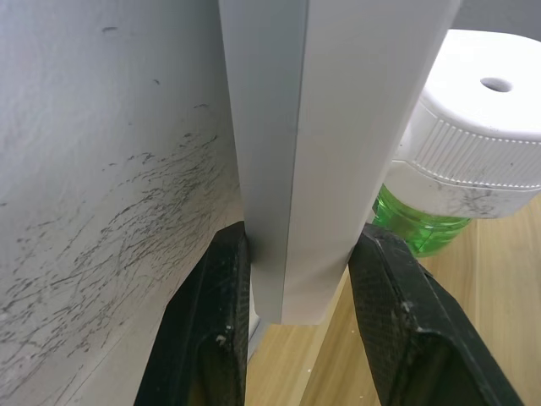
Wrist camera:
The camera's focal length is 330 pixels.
Can you tell how far the point at x=178, y=315 is from the camera in m? Leave out the unit.
=> 0.064
What distance separates the point at x=385, y=387 from the camera in m? Leave out the unit.
=> 0.068
How much more distant from the viewpoint is the point at x=308, y=320 than the point at x=96, y=168 in m? Leave out the unit.
=> 0.043
distance camera the point at x=357, y=314
Answer in m. Leave out the unit.
=> 0.081
Estimate the camera's range to the point at x=230, y=284. Answer in m. Leave out the unit.
=> 0.067
how far apart the point at x=230, y=284 and the point at x=308, y=320
Answer in m. Leave out the unit.
=> 0.059
What is the depth value of the point at x=285, y=208 in m? Leave out the unit.
=> 0.072
